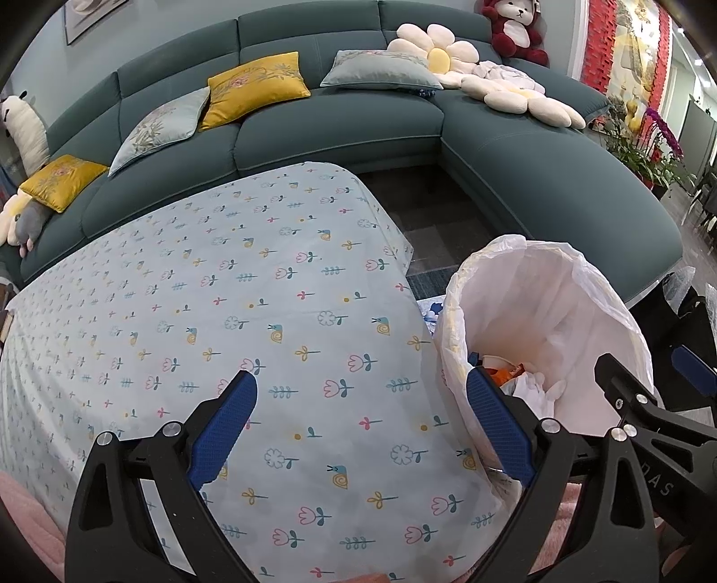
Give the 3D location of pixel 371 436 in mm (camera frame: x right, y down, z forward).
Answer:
(9, 109, 189)

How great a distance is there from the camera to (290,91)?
0.77 meters

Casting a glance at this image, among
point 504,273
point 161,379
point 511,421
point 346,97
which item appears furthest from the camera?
point 346,97

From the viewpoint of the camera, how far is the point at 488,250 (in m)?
0.26

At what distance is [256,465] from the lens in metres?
0.17

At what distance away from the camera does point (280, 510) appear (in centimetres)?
15.3

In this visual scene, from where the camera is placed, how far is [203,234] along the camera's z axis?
34.4cm

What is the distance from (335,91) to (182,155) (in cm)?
58.8

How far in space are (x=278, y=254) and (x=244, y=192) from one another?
0.18 meters

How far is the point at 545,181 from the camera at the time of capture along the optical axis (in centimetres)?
48.3

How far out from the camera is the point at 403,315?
251mm

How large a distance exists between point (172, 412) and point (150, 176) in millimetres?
849

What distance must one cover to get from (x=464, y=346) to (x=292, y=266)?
19.3 cm

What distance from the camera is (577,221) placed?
0.42 meters

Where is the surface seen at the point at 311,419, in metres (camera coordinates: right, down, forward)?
(-0.038, 0.100, 0.199)

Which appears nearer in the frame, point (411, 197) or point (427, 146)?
point (427, 146)

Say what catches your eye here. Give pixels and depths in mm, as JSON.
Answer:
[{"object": "teal corner sofa", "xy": [359, 126], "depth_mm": 747}, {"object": "table", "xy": [224, 278], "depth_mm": 291}]

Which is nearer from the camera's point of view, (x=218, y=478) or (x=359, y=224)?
(x=218, y=478)
